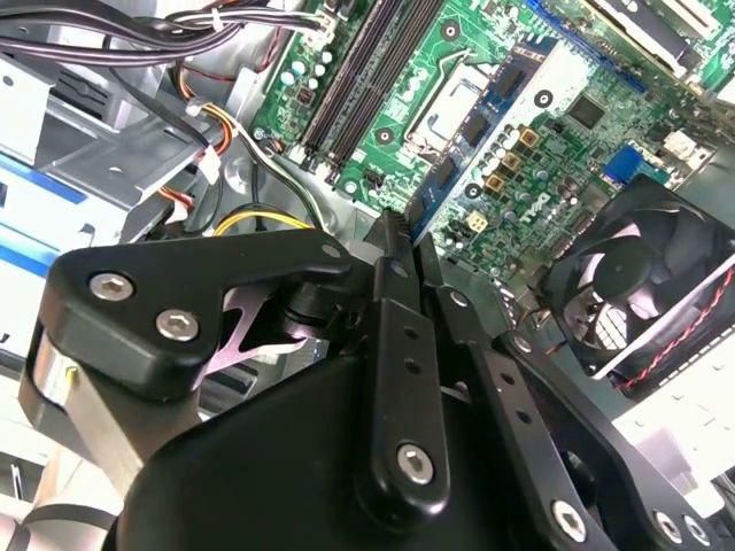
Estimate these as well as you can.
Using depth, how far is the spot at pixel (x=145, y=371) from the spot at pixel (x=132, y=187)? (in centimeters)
Best guess: 15.2 centimeters.

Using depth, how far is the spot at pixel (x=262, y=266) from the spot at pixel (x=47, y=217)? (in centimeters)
Best guess: 13.0 centimeters.

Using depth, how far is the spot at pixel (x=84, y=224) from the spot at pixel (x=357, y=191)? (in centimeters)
Best guess: 18.6 centimeters.

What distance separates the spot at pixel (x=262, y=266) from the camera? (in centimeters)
That's 9.6 centimeters.

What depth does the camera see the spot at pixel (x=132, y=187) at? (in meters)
Its depth is about 0.193 meters.

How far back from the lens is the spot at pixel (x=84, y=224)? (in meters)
Around 0.183 meters.

